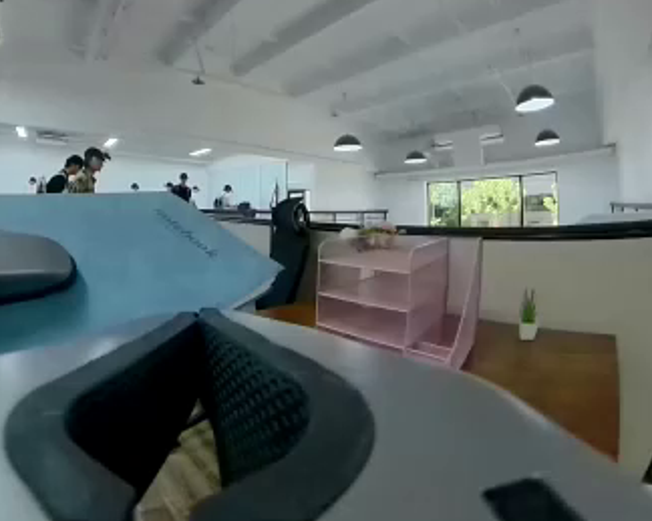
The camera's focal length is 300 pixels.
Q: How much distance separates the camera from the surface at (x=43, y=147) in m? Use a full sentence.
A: The distance between the lens and the surface at (x=43, y=147) is 4.0 meters.
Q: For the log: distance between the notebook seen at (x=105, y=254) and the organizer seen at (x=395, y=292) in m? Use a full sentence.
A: distance from the notebook seen at (x=105, y=254) to the organizer seen at (x=395, y=292) is roughly 0.7 meters
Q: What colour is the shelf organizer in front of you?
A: The shelf organizer is pink.
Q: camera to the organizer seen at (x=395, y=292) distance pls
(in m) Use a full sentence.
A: The distance from the camera to the organizer seen at (x=395, y=292) is 0.7 meters.
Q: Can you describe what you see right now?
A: I see an office with a high white ceiling and hanging lamps, where a blue notebook, a mesh-lined black object, a pink shelf organizer and a small potted plant are close by, and a few people are in the background.
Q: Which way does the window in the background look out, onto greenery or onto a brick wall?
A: Onto greenery.
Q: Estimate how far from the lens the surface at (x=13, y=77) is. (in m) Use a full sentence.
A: The photo places the surface at (x=13, y=77) at a depth of 2.2 meters.
